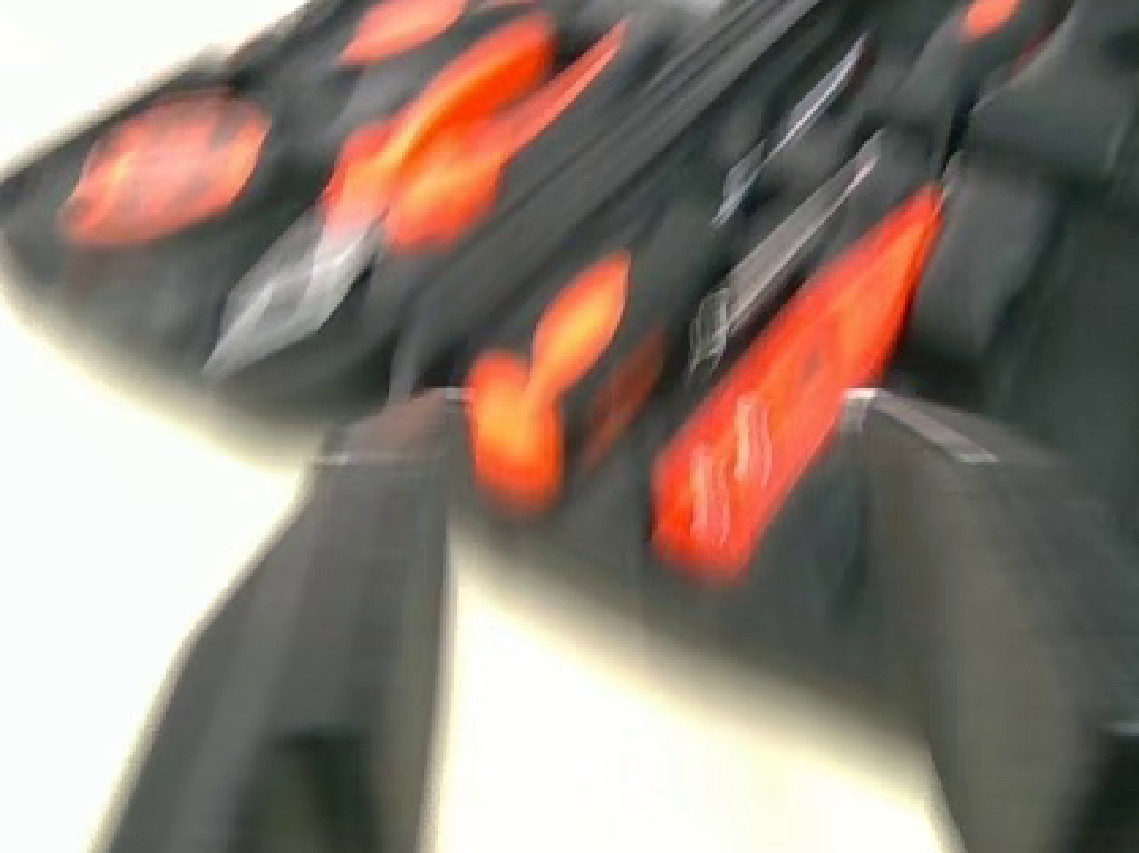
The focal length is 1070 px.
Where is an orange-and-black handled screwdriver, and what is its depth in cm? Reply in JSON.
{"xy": [566, 381], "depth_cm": 19.1}
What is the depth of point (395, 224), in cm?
23.3
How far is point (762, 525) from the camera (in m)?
0.163
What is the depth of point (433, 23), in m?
0.304
